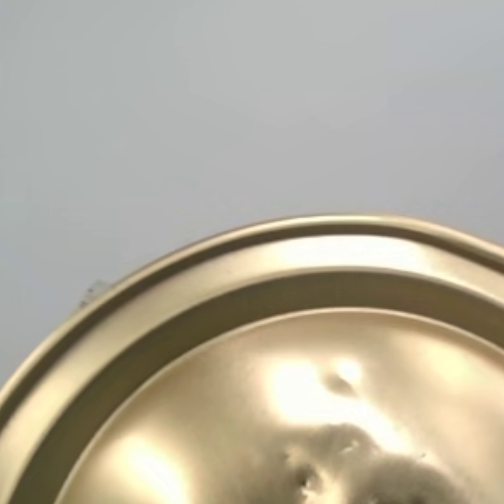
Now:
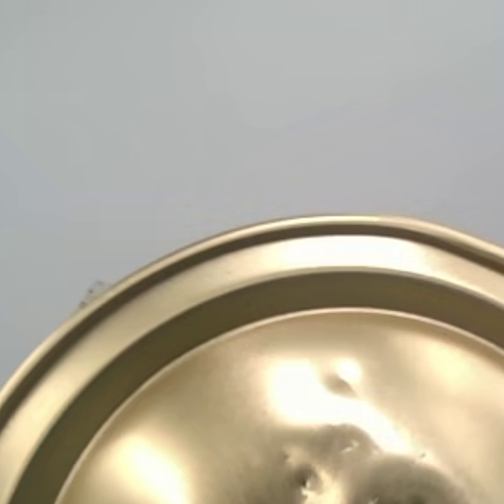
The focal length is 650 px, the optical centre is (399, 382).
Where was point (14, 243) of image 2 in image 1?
[11, 244]
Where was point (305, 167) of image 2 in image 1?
[303, 166]
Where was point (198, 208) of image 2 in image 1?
[196, 208]
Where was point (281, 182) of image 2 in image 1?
[280, 182]
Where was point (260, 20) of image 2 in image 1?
[258, 19]
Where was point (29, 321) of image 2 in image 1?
[26, 322]
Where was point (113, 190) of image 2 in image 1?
[111, 190]
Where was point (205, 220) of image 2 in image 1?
[203, 220]
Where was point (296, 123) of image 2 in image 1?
[295, 123]
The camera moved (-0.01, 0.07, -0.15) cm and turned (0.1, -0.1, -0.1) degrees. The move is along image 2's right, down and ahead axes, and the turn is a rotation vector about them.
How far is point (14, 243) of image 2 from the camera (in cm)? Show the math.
Same point in image 1: (11, 244)
Lens distortion: too large to triangulate
Depth by eye ≈ 37.1 cm
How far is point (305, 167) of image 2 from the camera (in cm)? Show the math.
Same point in image 1: (303, 166)
Lens distortion: small
Corrected for the turn = (303, 166) rotated by (-0.1, 0.1, 0.1) degrees = (305, 167)
Shift in x = 305 - 305 = 0 px, too small to triangulate
Depth by eye ≈ 39.0 cm
